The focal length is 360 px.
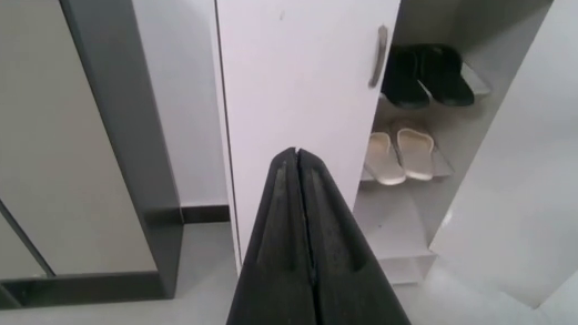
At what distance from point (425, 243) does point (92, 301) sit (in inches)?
34.47

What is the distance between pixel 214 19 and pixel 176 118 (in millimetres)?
456

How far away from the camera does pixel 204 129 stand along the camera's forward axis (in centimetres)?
93.4

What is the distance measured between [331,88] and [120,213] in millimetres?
481

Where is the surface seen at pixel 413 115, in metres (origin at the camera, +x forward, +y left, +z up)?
(0.943, -0.315, 0.118)

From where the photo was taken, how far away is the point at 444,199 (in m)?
0.844

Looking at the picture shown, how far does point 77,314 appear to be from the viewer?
0.879m

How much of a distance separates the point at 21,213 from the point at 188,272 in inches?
18.12

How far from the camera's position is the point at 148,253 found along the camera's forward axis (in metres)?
0.795

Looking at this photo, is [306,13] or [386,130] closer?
[306,13]

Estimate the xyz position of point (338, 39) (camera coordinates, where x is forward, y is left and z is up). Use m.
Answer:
(0.541, -0.072, 0.181)

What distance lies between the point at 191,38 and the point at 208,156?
1.080 feet

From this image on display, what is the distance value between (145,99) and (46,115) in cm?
26.3

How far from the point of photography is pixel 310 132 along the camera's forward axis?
2.079 ft

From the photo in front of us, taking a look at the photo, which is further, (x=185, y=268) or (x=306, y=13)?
(x=185, y=268)

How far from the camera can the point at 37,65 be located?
505 millimetres

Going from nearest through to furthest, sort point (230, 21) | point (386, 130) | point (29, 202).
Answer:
point (230, 21) → point (29, 202) → point (386, 130)

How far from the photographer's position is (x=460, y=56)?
0.780m

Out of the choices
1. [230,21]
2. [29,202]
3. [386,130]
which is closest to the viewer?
[230,21]

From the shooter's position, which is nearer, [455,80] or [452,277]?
[455,80]

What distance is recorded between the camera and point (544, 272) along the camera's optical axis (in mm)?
748

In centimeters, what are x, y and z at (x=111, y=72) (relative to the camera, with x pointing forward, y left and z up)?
(60.2, 30.5, 15.4)

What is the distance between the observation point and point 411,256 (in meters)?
0.897
